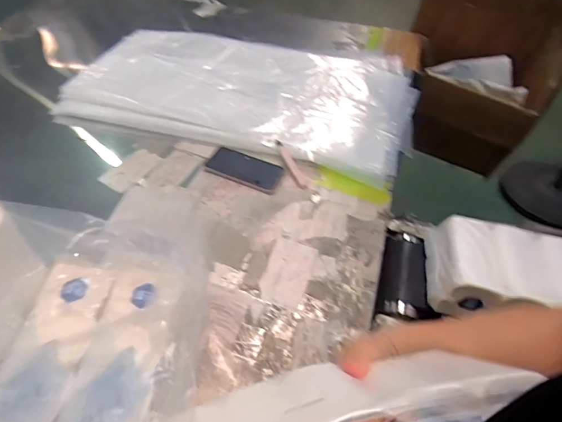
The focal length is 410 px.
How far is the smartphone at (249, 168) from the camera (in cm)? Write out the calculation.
Opposite edges: (209, 158), (279, 183)
Physical span across the view ≈ 16.1 cm
Apparent span = √((279 - 209)² + (183 - 158)²) = 74 px
Depth = focal length × physical span / apparent span = 410 × 16.1 / 74 = 89.2 cm
